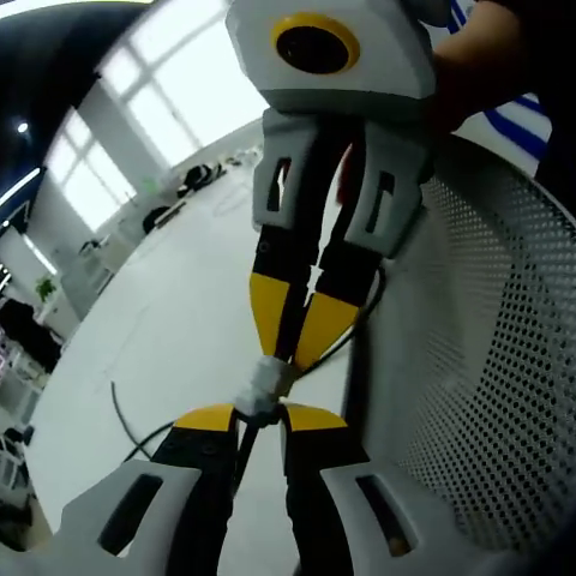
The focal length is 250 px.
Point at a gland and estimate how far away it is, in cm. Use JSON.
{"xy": [262, 383], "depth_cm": 10.5}
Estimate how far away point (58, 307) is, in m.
2.434
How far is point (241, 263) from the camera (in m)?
0.574
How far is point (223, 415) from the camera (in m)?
0.092
